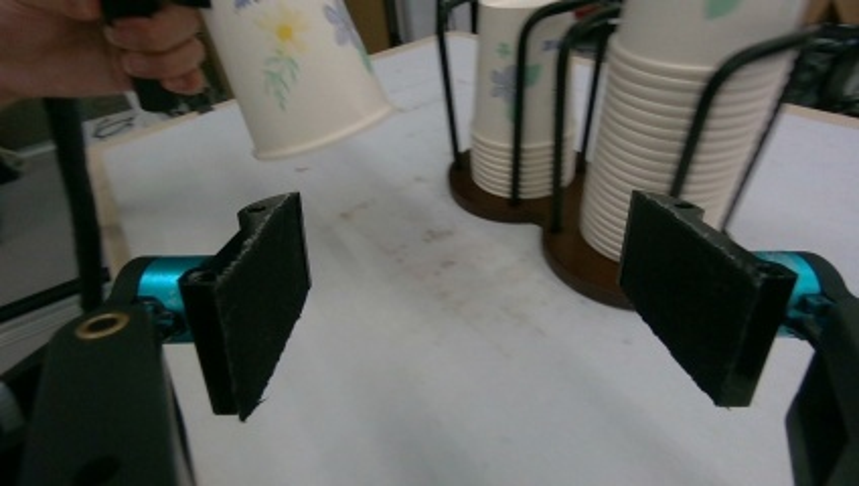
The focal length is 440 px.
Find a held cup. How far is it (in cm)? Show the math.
Position in the image: (294, 69)
Endpoints: (231, 86), (358, 39)
Size in pixels = √((358 − 231)² + (86 − 39)²) = 135 px
Actual size ≈ 5.7 cm
Distance from the camera = focal length × actual size ÷ size in pixels = 440 × 5.7 ÷ 135 = 18.6 cm
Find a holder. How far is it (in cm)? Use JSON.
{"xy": [566, 252], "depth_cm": 25.6}
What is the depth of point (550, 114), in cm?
26.6
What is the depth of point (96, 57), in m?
0.249
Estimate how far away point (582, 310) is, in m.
0.235
